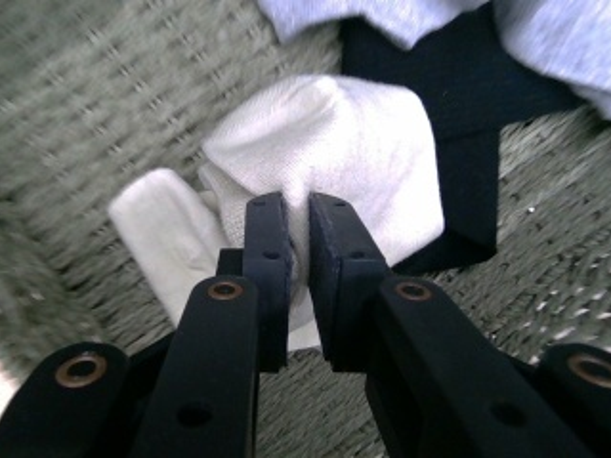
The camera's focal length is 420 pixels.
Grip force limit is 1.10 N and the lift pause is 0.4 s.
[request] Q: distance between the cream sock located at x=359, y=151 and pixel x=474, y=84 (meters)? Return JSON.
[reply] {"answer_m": 0.077}
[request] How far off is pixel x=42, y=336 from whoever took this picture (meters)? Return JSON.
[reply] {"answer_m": 0.131}
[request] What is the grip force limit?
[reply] 1.10 N
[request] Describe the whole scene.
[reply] A black two-jaw gripper is closed on a white, sock-like piece of fabric. Black fabric and light grey fabric lie near the top right. Everything rests on a greyish-green woven-looking surface.
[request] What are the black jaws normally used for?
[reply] They are used to grip and hold objects so they can be moved.
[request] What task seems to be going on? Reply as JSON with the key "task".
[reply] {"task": "picking up a fabric item with a gripper"}
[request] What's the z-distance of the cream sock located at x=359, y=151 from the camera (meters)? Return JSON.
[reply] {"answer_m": 0.135}
